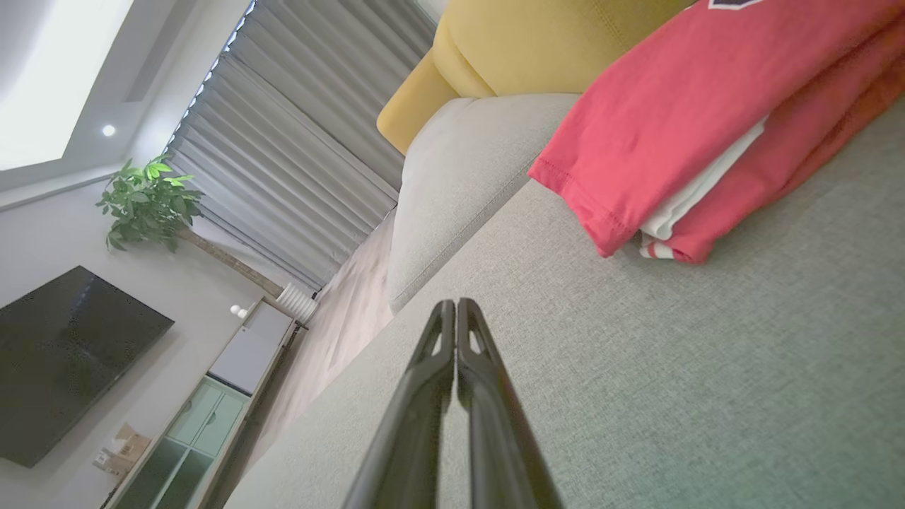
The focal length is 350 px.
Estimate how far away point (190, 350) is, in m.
2.54
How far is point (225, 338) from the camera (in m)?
2.83
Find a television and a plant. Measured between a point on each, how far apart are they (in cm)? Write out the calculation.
Television: at (64, 360), depth ≈ 187.0 cm
Plant: at (145, 205), depth ≈ 271.9 cm
Offset across the image ≈ 109.5 cm
Depth offset = 271.9 - 187.0 = 84.9 cm
Distance = sqrt(offset across the image^2 + depth offset^2) = sqrt(109.5^2 + 84.9^2) = 138.6 cm
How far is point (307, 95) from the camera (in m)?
3.24
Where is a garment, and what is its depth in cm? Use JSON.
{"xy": [692, 121], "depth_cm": 17.7}
